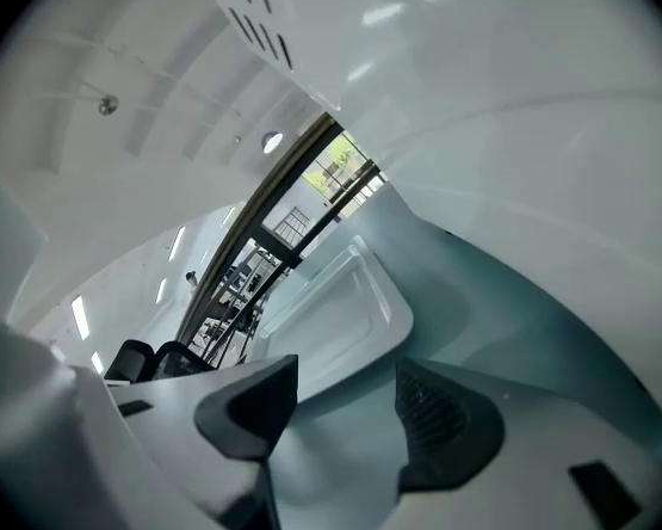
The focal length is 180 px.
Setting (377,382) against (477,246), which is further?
(377,382)

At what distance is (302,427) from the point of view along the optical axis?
0.143 metres

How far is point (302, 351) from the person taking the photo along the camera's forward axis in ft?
0.749

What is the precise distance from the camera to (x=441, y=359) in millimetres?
100

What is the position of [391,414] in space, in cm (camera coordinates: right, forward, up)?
(4.1, 9.8, -10.3)

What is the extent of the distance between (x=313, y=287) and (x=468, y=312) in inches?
9.87

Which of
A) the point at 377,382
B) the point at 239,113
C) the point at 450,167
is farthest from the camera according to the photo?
the point at 239,113

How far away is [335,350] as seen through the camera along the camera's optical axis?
0.178 meters

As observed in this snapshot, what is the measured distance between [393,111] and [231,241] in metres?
0.663

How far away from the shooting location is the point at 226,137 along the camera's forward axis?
322.0cm

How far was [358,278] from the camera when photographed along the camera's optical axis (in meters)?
0.243

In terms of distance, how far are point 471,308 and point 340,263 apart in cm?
21.5

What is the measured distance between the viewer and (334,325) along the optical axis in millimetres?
215

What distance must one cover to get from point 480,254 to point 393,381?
4.89 inches

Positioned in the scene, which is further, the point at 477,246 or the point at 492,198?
the point at 477,246

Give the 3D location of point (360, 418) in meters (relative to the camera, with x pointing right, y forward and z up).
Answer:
(0.021, 0.112, -0.118)

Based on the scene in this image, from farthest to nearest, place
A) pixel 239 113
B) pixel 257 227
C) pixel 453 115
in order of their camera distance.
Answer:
pixel 239 113 → pixel 257 227 → pixel 453 115

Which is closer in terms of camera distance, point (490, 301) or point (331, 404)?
point (490, 301)

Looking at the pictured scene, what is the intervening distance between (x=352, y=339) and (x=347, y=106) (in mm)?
196

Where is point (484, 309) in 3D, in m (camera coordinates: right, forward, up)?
(0.104, 0.096, -0.030)

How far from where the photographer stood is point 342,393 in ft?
0.463

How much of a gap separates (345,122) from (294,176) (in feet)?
1.470

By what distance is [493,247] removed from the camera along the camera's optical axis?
83 mm
